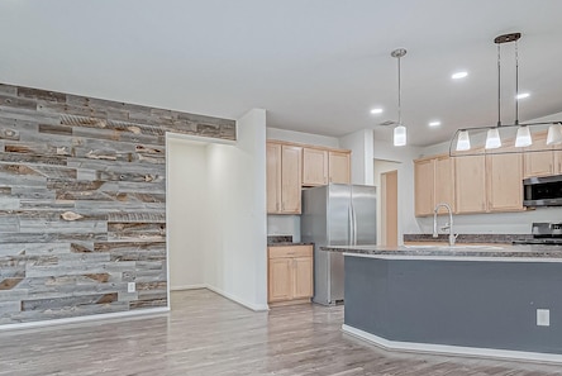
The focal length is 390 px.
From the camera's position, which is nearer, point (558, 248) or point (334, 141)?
point (558, 248)

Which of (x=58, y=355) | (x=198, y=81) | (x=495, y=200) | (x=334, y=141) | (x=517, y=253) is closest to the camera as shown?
(x=517, y=253)

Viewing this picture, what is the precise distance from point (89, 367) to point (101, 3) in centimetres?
281

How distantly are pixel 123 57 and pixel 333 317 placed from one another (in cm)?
375

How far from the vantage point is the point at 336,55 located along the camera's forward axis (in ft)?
12.1

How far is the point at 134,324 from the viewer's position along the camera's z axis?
4606 millimetres

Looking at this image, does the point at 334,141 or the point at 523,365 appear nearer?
the point at 523,365

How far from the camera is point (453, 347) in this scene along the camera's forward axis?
331cm

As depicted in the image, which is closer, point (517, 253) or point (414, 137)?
point (517, 253)

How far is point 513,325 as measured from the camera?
3.17m

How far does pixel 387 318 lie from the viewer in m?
3.52

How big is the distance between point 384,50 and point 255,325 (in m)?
3.22

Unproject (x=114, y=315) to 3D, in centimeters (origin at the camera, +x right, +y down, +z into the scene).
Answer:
(-207, 160, 492)

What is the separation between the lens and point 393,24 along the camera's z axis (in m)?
3.11

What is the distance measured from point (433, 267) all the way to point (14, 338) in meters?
4.22

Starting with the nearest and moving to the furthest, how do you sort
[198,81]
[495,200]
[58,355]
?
[58,355]
[198,81]
[495,200]

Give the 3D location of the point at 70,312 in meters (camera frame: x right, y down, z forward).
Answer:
(-2.51, 1.48, 4.72)

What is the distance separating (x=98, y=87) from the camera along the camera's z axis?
183 inches

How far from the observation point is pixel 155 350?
3.62m

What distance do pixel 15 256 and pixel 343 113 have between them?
441 cm

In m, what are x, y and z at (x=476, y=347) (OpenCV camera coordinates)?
(1.67, 1.36, 3.25)

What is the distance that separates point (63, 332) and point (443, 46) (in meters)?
4.80

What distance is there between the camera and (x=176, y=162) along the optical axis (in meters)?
7.26
